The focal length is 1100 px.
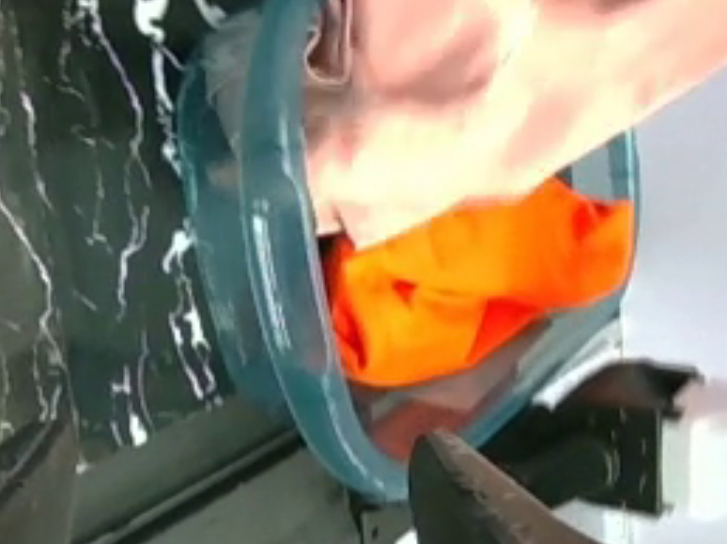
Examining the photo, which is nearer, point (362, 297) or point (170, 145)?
point (170, 145)

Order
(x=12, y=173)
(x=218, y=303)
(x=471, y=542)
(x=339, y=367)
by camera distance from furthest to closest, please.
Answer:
(x=218, y=303)
(x=339, y=367)
(x=12, y=173)
(x=471, y=542)

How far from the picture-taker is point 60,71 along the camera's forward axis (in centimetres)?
42.7

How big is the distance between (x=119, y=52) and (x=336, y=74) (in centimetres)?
9.3

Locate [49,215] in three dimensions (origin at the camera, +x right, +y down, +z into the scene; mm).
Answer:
(-124, -22, 424)

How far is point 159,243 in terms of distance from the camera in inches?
18.79

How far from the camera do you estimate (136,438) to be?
0.47 meters

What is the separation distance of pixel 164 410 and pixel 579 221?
287 mm

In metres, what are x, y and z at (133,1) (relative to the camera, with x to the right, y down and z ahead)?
(-0.098, -0.115, 0.460)

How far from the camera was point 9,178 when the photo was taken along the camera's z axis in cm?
40.8

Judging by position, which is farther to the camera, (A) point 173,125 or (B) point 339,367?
(A) point 173,125

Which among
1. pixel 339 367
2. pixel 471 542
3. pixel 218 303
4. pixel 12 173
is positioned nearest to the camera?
pixel 471 542

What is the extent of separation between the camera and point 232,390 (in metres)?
0.52

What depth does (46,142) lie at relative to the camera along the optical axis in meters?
0.42

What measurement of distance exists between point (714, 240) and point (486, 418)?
38.3cm

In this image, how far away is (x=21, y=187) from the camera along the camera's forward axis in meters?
0.41

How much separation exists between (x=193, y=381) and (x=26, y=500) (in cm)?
39.6

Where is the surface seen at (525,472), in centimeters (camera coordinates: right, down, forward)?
(8.6, 10.7, 59.7)

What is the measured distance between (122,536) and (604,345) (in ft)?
1.57

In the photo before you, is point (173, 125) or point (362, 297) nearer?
point (173, 125)

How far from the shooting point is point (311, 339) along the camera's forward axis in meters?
0.44

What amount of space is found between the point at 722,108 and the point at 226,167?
1.698 ft

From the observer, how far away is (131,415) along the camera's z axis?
46.6cm
